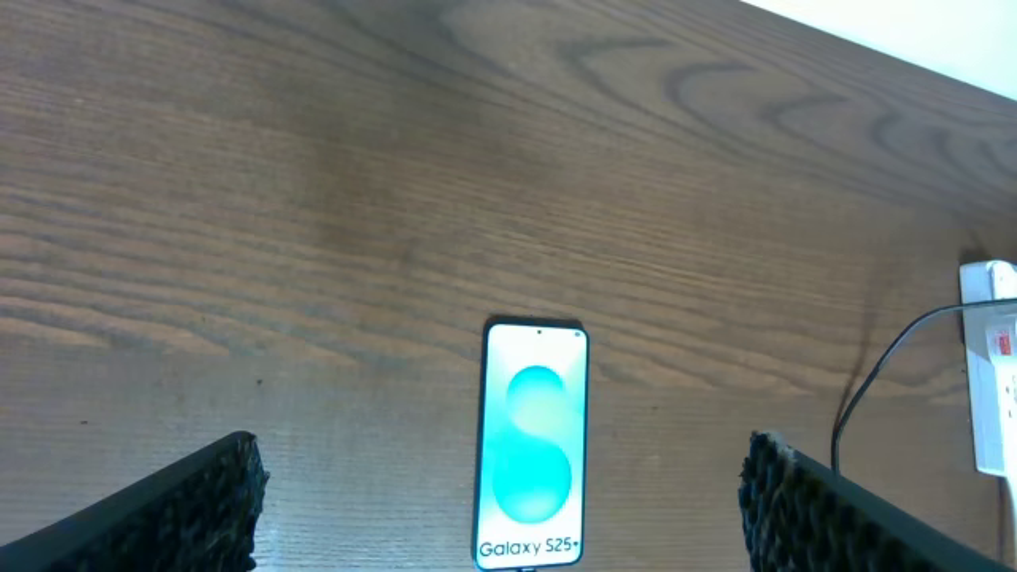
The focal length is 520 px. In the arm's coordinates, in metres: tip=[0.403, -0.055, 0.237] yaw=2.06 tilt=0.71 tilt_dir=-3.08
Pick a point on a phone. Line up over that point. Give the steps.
Phone: at (534, 363)
Going straight down, the gripper lands at: (377, 405)
Gap right in the image ≈ 0.101 m
Gap up in the image ≈ 0.028 m
Image right, in the arm's axes = (cos(yaw), sin(yaw)) = (cos(2.06), sin(2.06)) = (-0.470, 0.883)
Image up, in the arm's axes = (-sin(yaw), cos(yaw)) = (-0.883, -0.470)
Move = gap right × image right + gap up × image up = 0.101 × (-0.470, 0.883) + 0.028 × (-0.883, -0.470) = (-0.072, 0.076) m
New position = tip + move = (0.403, -0.055) + (-0.072, 0.076) = (0.331, 0.021) m
Distance to move = √((-0.072)² + 0.076²) = 0.105 m
Lined up before the move (within 0.02 m)? 0.105 ≥ 0.02, so no
